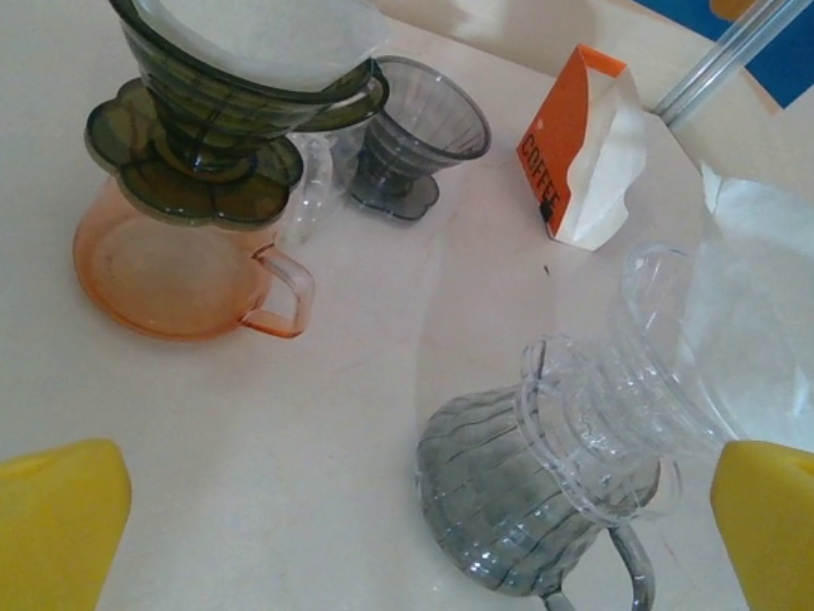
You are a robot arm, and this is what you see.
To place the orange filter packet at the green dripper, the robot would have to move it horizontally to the left in the image.
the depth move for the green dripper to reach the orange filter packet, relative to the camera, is farther
